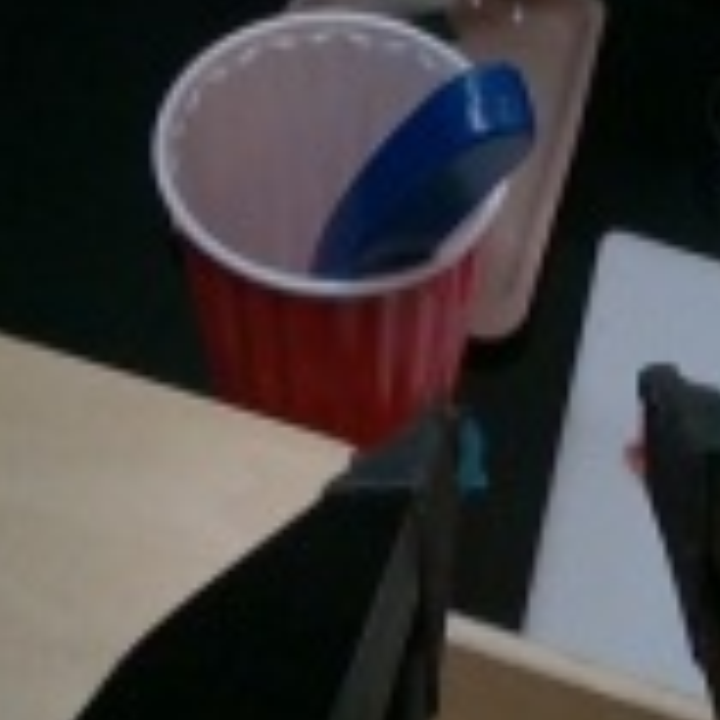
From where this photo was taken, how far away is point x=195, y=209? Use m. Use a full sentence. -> The estimated depth of point x=195, y=209 from the camera is 0.289m.
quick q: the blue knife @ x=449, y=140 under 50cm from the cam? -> yep
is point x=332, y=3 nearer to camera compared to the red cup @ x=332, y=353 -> nope
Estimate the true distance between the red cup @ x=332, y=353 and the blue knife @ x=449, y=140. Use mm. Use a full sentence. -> In the real scene, the red cup @ x=332, y=353 and the blue knife @ x=449, y=140 are separated by 64mm, point to point.
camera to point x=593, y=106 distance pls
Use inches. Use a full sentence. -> The distance between the lens and point x=593, y=106 is 17.7in.
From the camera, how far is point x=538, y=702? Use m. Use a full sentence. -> Relative to the camera, point x=538, y=702 sits at a depth of 0.213m.
